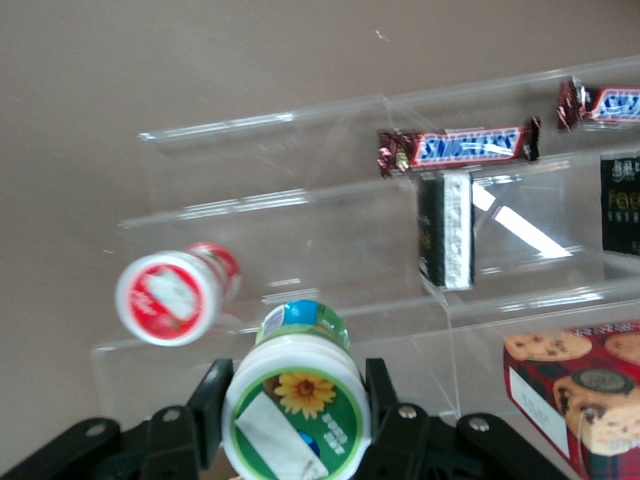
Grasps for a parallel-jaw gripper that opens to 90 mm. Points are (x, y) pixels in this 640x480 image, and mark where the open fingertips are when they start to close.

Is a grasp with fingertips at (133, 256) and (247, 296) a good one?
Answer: Yes

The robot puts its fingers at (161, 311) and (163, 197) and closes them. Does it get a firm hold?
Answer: No

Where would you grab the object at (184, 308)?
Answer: [[154, 237], [216, 341]]

